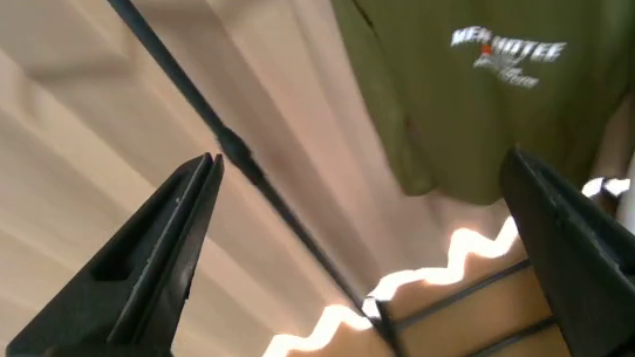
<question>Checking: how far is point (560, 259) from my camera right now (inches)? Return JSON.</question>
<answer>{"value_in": 4.6}</answer>
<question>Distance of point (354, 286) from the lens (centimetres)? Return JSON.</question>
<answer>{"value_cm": 109.0}</answer>
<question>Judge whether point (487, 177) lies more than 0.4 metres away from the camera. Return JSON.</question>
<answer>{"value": true}</answer>
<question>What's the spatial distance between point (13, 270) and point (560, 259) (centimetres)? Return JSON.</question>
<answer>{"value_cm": 100.9}</answer>
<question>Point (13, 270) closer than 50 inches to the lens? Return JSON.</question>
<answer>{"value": true}</answer>
